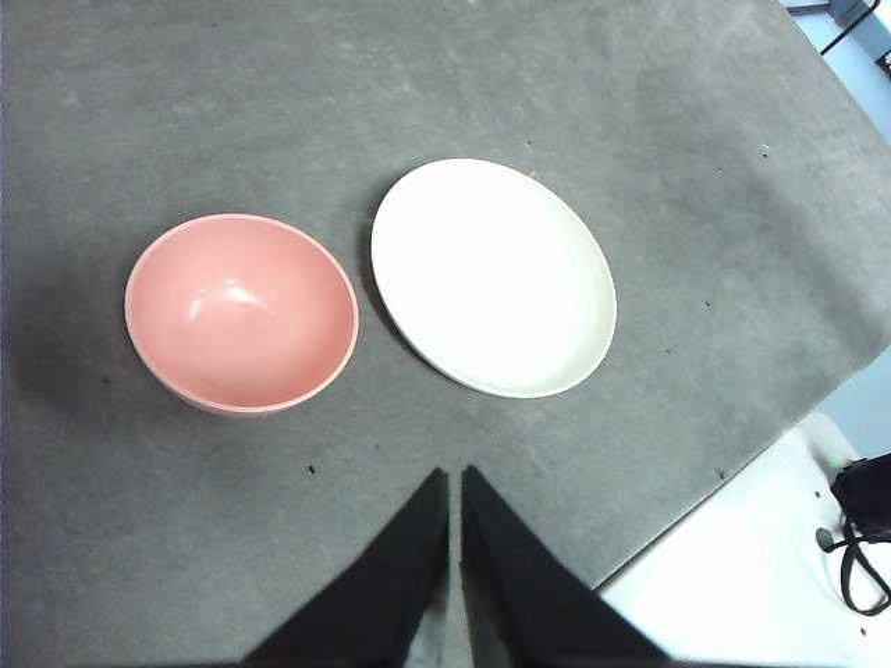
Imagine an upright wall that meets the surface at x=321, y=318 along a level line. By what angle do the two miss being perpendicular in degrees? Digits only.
47
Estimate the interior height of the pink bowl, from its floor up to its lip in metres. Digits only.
0.044
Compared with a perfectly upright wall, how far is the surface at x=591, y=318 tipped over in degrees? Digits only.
70
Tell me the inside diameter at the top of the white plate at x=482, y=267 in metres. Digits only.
0.187
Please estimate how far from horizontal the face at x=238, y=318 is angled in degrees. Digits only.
16
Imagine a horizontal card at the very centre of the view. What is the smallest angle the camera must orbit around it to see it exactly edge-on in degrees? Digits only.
56
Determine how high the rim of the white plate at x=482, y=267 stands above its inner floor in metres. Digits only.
0.015
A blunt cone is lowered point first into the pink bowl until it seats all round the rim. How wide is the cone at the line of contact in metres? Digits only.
0.116
